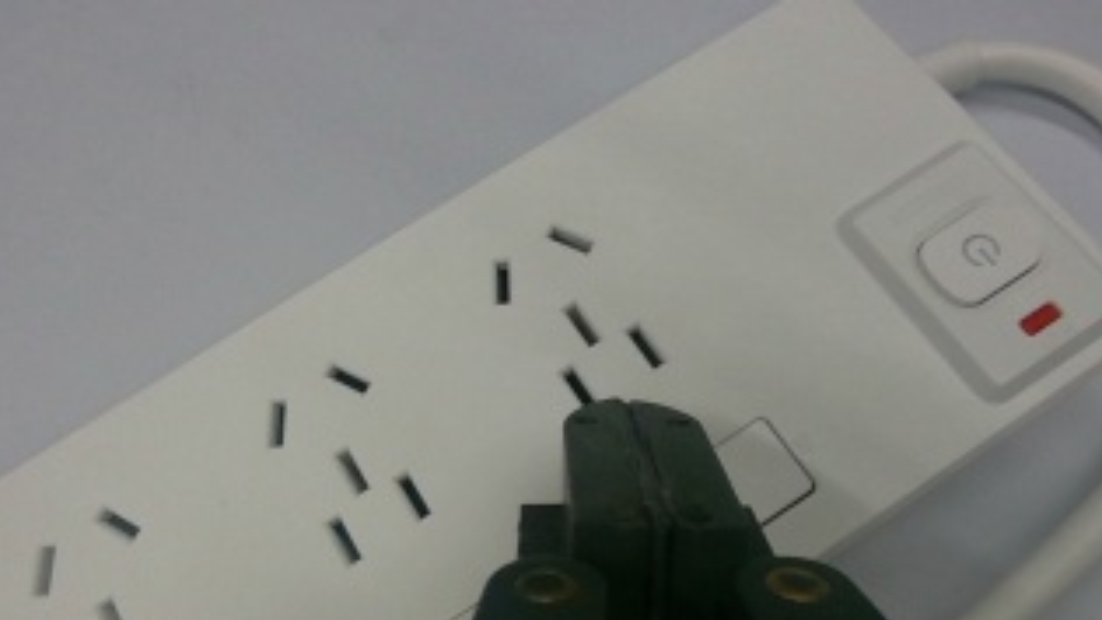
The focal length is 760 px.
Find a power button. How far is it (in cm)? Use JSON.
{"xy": [977, 253], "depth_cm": 12.2}
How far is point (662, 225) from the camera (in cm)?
13.1
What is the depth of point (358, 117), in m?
0.17
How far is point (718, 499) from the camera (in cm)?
7.9
